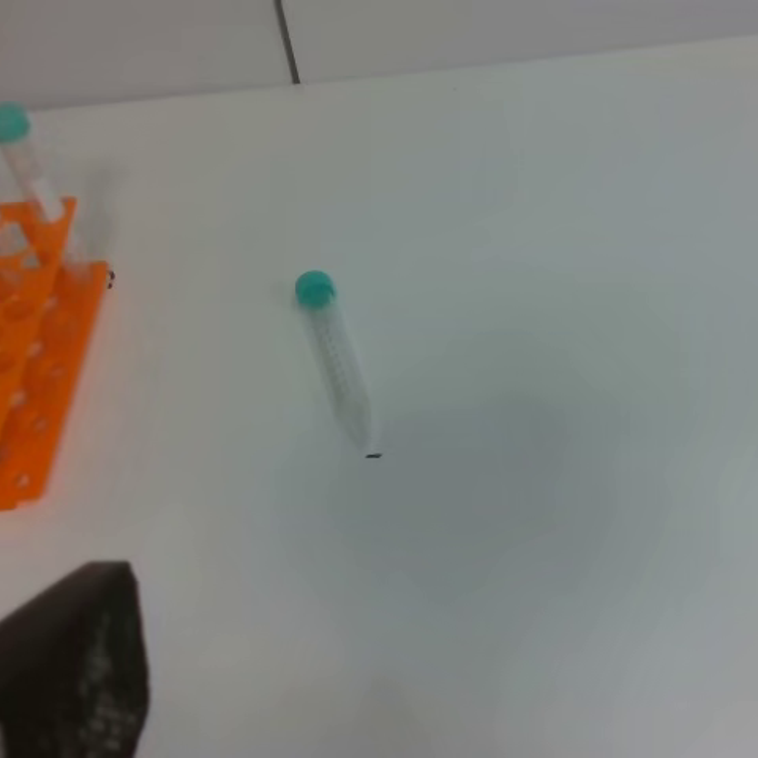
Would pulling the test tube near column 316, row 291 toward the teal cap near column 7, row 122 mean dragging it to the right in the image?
no
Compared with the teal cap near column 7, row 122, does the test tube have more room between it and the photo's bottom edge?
no
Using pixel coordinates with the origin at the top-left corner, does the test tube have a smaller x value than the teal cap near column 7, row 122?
no
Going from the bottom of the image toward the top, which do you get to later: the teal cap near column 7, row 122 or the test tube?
the teal cap
